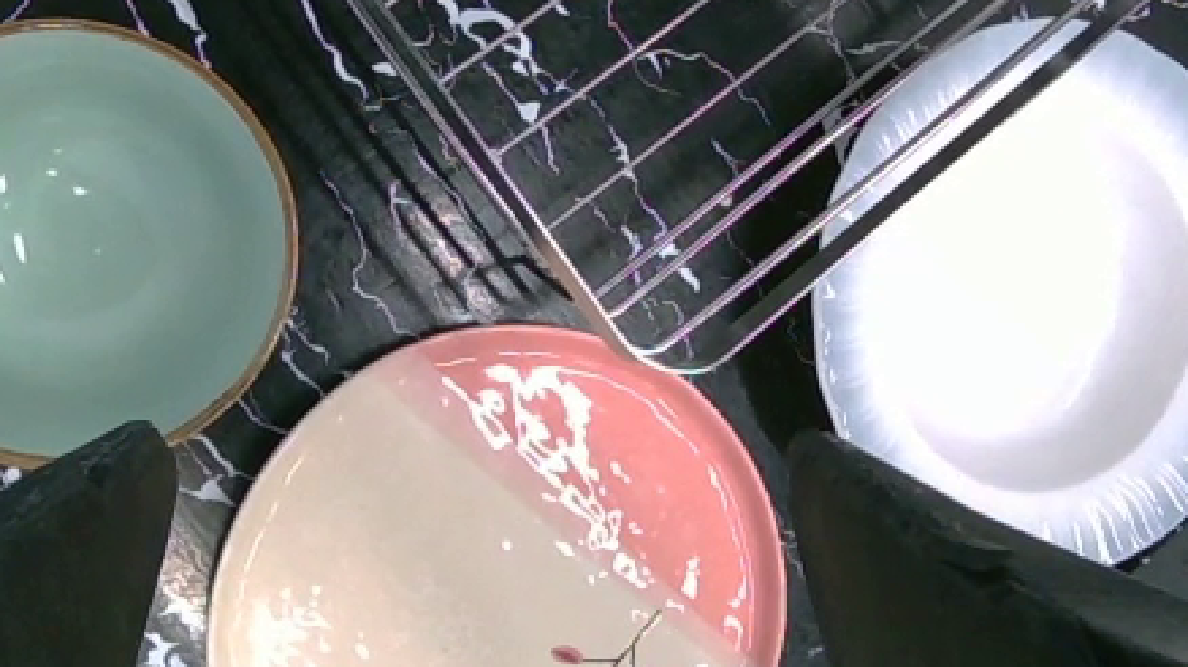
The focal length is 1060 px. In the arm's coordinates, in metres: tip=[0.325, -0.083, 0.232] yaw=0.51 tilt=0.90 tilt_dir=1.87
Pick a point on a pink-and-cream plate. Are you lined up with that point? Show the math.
Pink-and-cream plate: pixel (497, 605)
Going straight down, the gripper lands at: (324, 366)
Error right in the picture ≈ 0.061 m
Error up in the picture ≈ -0.085 m
Picture right, in the arm's axes = (cos(yaw), sin(yaw)) = (cos(0.51), sin(0.51)) = (0.873, 0.488)
Picture up, in the arm's axes = (-sin(yaw), cos(yaw)) = (-0.488, 0.873)
Move = error right · picture right + error up · picture up = 0.061 · (0.873, 0.488) + (-0.085) · (-0.488, 0.873) = (0.095, -0.044) m
Target = tip + move = (0.325, -0.083) + (0.095, -0.044) = (0.420, -0.127) m
Distance to move = √(0.095² + (-0.044)²) = 0.105 m
Lined up (within 0.02 m)? 0.105 ≥ 0.02, so no
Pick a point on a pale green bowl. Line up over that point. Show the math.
Pale green bowl: pixel (55, 226)
Going straight down, the gripper lands at: (324, 366)
Error right in the picture ≈ -0.083 m
Error up in the picture ≈ 0.043 m
Picture right, in the arm's axes = (cos(yaw), sin(yaw)) = (cos(0.51), sin(0.51)) = (0.873, 0.488)
Picture up, in the arm's axes = (-sin(yaw), cos(yaw)) = (-0.488, 0.873)
Move = error right · picture right + error up · picture up = -0.083 · (0.873, 0.488) + 0.043 · (-0.488, 0.873) = (-0.093, -0.003) m
Target = tip + move = (0.325, -0.083) + (-0.093, -0.003) = (0.232, -0.086) m
Distance to move = √((-0.093)² + (-0.003)²) = 0.093 m
Lined up to begin with (within 0.02 m)? 0.093 ≥ 0.02, so no
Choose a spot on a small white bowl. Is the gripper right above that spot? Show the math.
Small white bowl: pixel (1045, 340)
Going straight down, the gripper lands at: (324, 366)
Error right in the picture ≈ 0.282 m
Error up in the picture ≈ 0.011 m
Picture right, in the arm's axes = (cos(yaw), sin(yaw)) = (cos(0.51), sin(0.51)) = (0.873, 0.488)
Picture up, in the arm's axes = (-sin(yaw), cos(yaw)) = (-0.488, 0.873)
Move = error right · picture right + error up · picture up = 0.282 · (0.873, 0.488) + 0.011 · (-0.488, 0.873) = (0.241, 0.147) m
Target = tip + move = (0.325, -0.083) + (0.241, 0.147) = (0.566, 0.064) m
Distance to move = √(0.241² + 0.147²) = 0.282 m
Lined up (within 0.02 m)? 0.282 ≥ 0.02, so no
